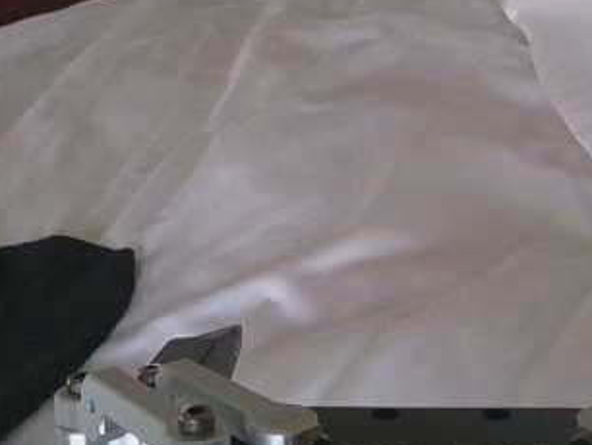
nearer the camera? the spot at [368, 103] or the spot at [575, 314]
spot at [575, 314]
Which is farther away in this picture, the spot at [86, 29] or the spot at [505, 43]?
spot at [86, 29]
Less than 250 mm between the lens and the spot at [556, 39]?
No
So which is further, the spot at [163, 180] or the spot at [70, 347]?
spot at [163, 180]
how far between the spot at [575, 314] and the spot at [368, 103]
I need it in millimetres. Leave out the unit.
297
